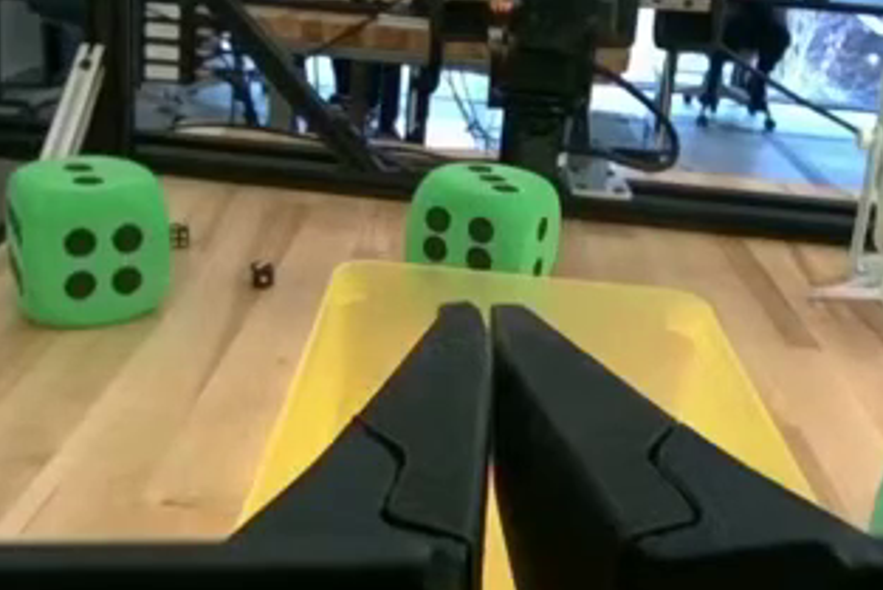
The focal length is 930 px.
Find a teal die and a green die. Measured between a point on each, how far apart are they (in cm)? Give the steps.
Teal die: at (483, 224), depth ~ 52.5 cm
Green die: at (88, 230), depth ~ 50.2 cm
Offset across the image ~ 21.7 cm
Depth offset = 52.5 - 50.2 = 2.3 cm
Straight-line distance = sqrt(offset across the image**2 + depth offset**2) = sqrt(21.7**2 + 2.3**2) = 21.8 cm
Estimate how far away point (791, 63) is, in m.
4.434
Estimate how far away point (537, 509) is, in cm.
8.1
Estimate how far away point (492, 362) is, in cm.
9.0
